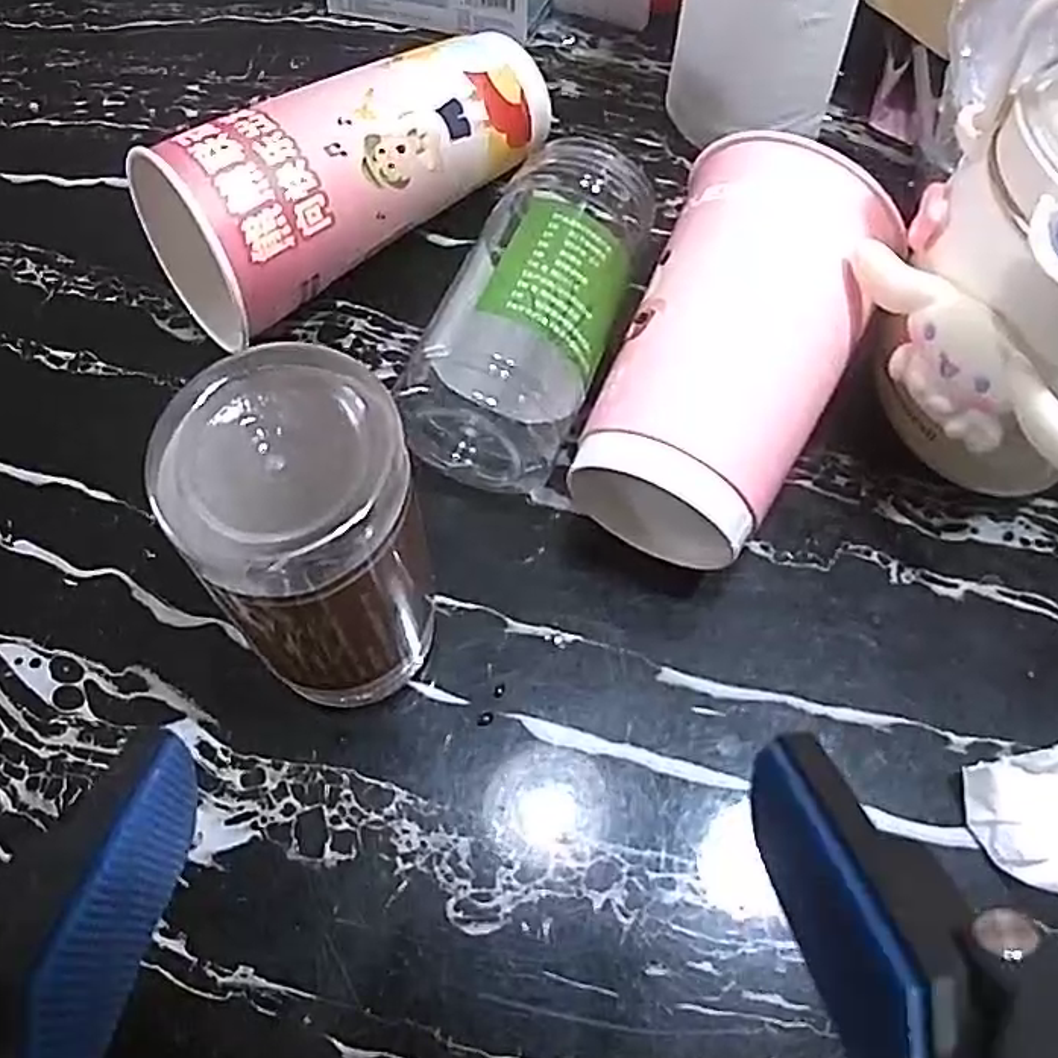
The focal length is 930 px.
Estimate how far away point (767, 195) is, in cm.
29.2
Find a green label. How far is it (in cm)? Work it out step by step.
Location: (556, 280)
Edge pixels: (502, 252), (615, 310)
Size in pixels = √((615 - 502)² + (310 - 252)²) = 127 px
True size ≈ 4.4 cm
Distance from the camera = focal length × true size / size in pixels = 930 × 4.4 / 127 = 32.2 cm
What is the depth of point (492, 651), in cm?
30.6
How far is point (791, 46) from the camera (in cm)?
35.0
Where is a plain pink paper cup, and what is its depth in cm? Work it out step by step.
Location: (750, 322)
Edge pixels: (639, 305), (832, 394)
Size in pixels = √((832 - 639)² + (394 - 305)²) = 213 px
True size ≈ 6.9 cm
Distance from the camera = focal length × true size / size in pixels = 930 × 6.9 / 213 = 30.1 cm
